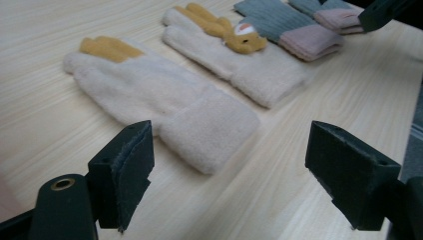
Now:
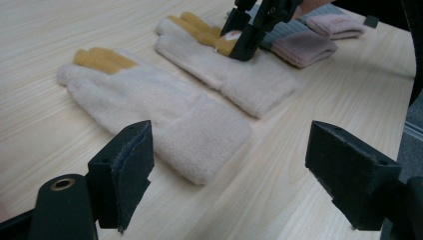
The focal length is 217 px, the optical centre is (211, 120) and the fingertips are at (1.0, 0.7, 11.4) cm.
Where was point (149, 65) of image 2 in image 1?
[156, 55]
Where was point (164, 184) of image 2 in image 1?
[171, 173]
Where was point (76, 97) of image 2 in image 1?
[82, 85]
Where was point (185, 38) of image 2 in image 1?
[192, 29]
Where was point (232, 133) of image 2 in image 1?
[241, 124]
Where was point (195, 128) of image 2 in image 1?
[203, 117]
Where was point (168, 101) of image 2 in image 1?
[176, 90]
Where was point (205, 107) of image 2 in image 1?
[212, 98]
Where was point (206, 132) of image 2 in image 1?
[214, 122]
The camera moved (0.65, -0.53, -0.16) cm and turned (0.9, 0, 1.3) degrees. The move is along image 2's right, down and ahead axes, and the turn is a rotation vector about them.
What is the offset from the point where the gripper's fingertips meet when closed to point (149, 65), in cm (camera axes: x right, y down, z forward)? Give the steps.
Same point in image 1: (156, 55)
Lens distortion: small
Corrected for the turn = (156, 55) rotated by (-0.9, 0, -1.3) degrees = (155, 60)
Disparity in x = 155 − 149 = 6 px, too small to triangulate
Depth by eye ≈ 23.4 cm
Right of the camera = (x − centre x) × depth ÷ focal length = (149 − 211) × 23.4 ÷ 217 = -6.7 cm
Down from the camera = (y − centre y) × depth ÷ focal length = (65 − 120) × 23.4 ÷ 217 = -5.9 cm
Offset = (right, down, depth) − fingertips = (-6.7, -5.9, 23.4) − (1.0, 0.7, 11.4) = (-7.7, -6.6, 12.0) cm
Between the fingers? no
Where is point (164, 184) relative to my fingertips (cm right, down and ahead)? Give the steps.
Same point in image 1: (171, 173)
Lens distortion: small
Corrected for the turn = (171, 173) rotated by (-0.9, 0, -1.3) degrees = (172, 178)
Disparity in x = 172 − 164 = 8 px, too small to triangulate
Depth by eye ≈ 16.1 cm
Right of the camera = (x − centre x) × depth ÷ focal length = (164 − 211) × 16.1 ÷ 217 = -3.5 cm
Down from the camera = (y − centre y) × depth ÷ focal length = (184 − 120) × 16.1 ÷ 217 = 4.7 cm
Offset = (right, down, depth) − fingertips = (-3.5, 4.7, 16.1) − (1.0, 0.7, 11.4) = (-4.5, 4.0, 4.7) cm
Between the fingers? no
